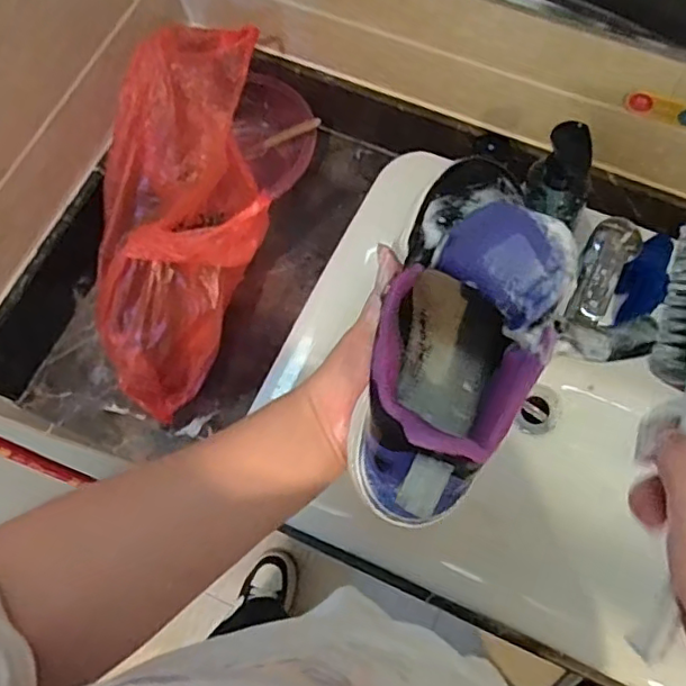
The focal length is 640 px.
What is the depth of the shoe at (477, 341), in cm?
38.0
